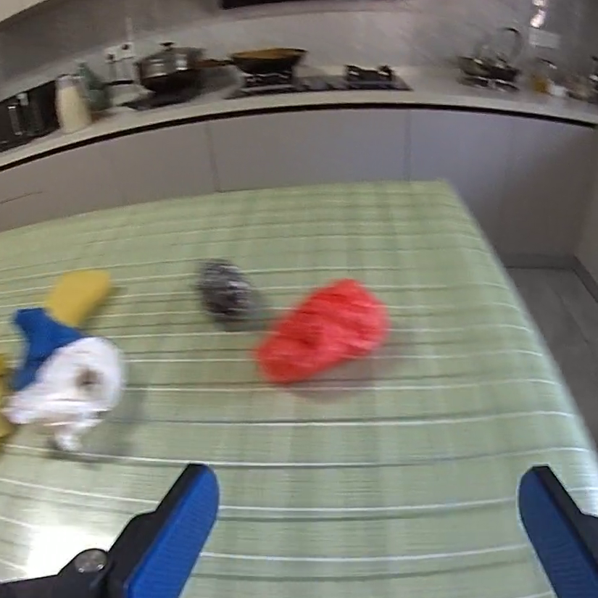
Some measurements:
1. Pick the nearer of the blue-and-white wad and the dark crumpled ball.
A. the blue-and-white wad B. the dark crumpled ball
A
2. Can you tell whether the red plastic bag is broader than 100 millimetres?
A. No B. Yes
A
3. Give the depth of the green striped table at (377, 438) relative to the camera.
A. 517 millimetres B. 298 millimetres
B
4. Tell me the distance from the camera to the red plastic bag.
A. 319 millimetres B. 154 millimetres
A
